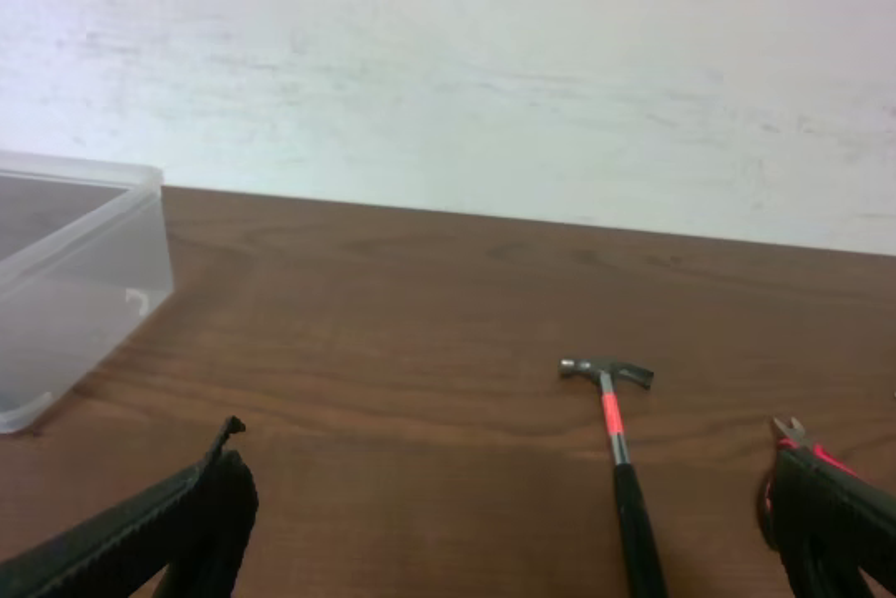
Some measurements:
Input: Gust hitting the container near (73,241) on its centre-facing side: would it move right or left in the photo?
Output: Left
Input: Turning the photo upside down by spinning it 180 degrees, on which side would the container near (73,241) appear, left or right?
Output: Right
